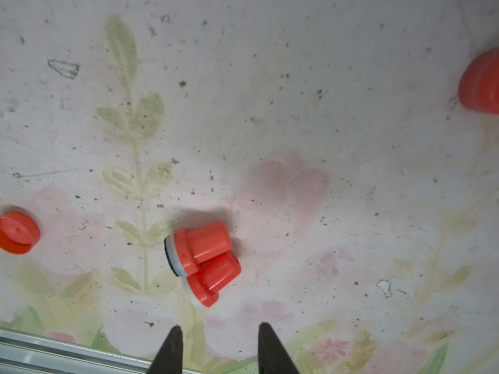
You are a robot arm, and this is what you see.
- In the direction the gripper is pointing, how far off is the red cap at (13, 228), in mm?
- 67 mm
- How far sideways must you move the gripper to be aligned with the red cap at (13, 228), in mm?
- 133 mm to the left
